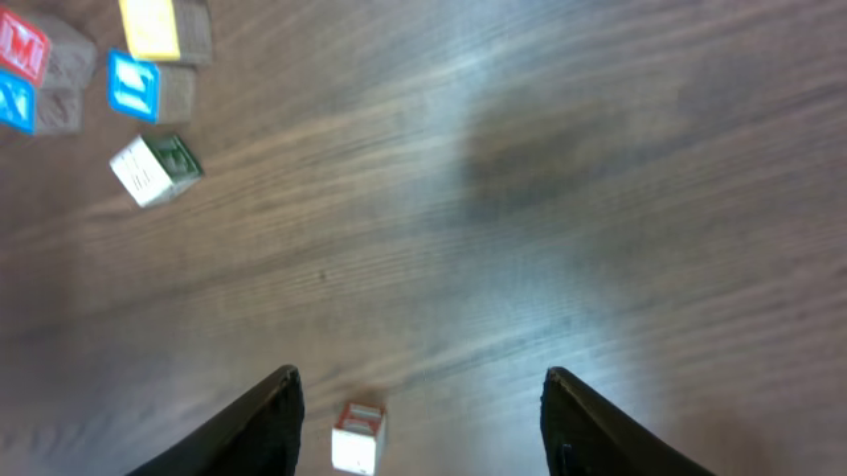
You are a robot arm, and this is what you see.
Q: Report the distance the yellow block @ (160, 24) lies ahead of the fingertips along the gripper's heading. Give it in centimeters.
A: approx. 17.4 cm
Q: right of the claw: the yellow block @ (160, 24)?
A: no
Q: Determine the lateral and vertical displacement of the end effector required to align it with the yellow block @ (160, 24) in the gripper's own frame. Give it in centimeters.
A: left 13.6 cm, up 8.0 cm
